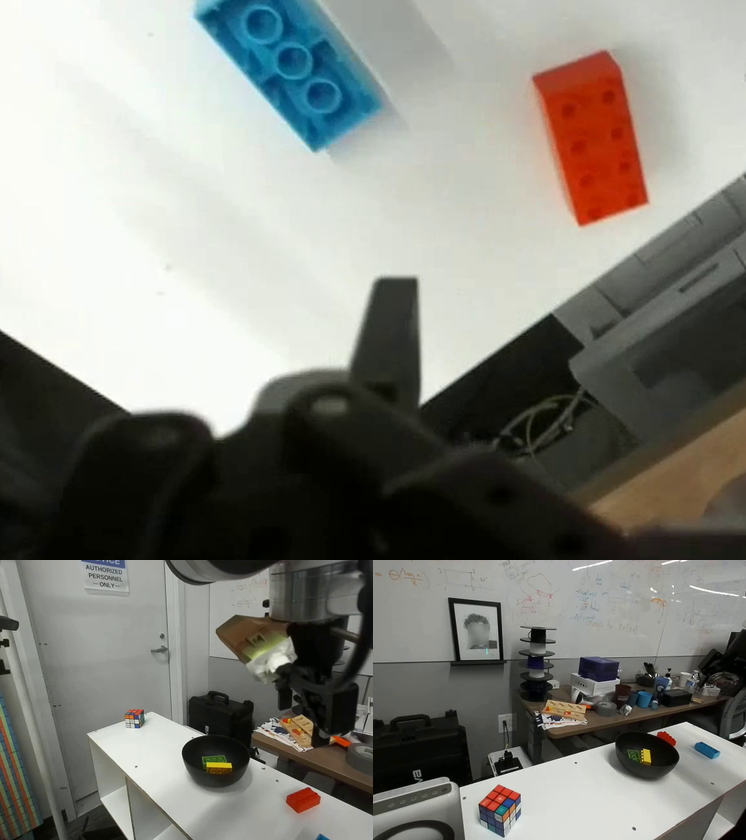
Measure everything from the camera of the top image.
<question>Estimate the distance that separates the orange-red lego brick at [591, 139] and the light blue lego brick at [288, 49].</question>
<answer>12 centimeters</answer>
<question>What would you say the width of the orange-red lego brick at [591, 139] is?</question>
<answer>3 centimeters</answer>
<question>So how long's the orange-red lego brick at [591, 139]?</question>
<answer>6 centimeters</answer>
